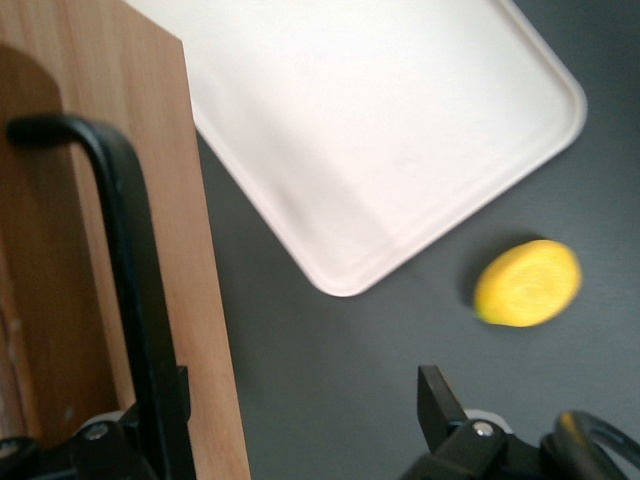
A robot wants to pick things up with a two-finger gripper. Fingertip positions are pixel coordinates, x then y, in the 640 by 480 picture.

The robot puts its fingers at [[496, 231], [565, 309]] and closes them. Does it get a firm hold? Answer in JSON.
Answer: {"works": true}

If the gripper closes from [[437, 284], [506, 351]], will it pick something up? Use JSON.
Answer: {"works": false, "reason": "slips"}

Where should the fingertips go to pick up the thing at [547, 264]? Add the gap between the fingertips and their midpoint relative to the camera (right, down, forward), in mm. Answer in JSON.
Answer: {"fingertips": [[484, 238], [567, 309]], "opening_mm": 88, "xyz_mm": [167, 28, 318]}

